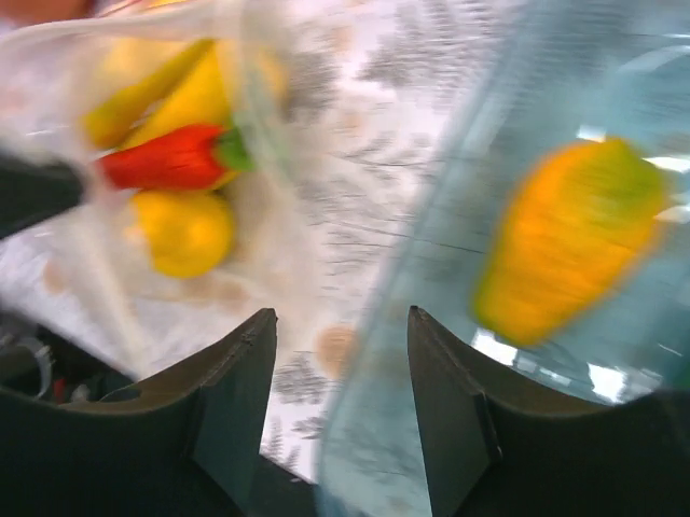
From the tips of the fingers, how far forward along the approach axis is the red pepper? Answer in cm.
12.8 cm
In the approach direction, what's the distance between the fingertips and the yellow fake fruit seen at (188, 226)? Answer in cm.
11.9 cm
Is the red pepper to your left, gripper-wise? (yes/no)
yes
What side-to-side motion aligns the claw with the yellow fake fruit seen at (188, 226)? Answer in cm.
left 10.5 cm
